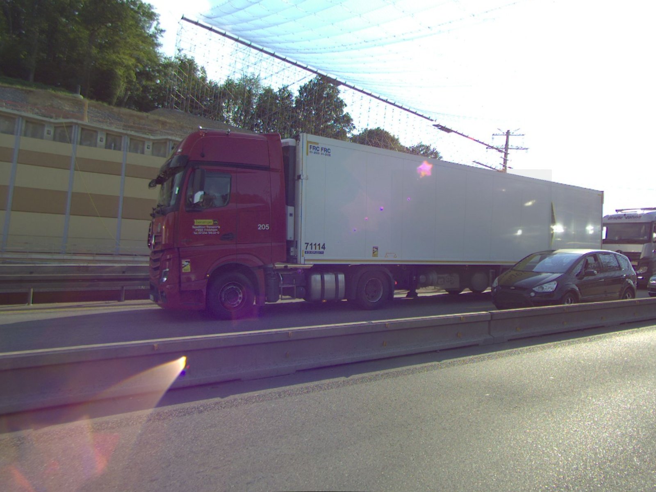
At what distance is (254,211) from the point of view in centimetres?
862

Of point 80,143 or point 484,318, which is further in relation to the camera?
point 80,143

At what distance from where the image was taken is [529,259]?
11.3 m

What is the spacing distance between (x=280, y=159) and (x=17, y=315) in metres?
6.21

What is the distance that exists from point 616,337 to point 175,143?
9.18 metres

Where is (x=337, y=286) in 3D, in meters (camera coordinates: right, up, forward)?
(0.21, -0.94, 9.69)

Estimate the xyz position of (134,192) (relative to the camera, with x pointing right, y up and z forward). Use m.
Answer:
(-22.51, 6.02, 46.66)

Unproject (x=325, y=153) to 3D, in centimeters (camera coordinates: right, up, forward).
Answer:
(-7, 208, 948)

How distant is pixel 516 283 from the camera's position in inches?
391

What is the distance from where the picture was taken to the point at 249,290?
8676 mm

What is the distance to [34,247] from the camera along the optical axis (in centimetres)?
4088

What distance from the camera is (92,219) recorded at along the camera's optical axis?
144ft

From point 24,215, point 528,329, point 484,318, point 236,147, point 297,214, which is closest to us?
point 484,318

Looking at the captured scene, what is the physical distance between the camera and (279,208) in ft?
29.3

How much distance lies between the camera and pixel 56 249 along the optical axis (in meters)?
42.5

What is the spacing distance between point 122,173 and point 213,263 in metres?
44.4

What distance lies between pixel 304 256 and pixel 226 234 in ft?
6.07

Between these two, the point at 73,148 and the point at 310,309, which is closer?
the point at 310,309

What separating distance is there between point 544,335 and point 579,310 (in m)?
1.84

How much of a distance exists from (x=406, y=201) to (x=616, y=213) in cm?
1492

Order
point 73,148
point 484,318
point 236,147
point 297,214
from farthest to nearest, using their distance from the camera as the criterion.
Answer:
point 73,148
point 297,214
point 236,147
point 484,318

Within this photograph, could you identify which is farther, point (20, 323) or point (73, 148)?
point (73, 148)

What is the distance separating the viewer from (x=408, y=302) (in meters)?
11.2
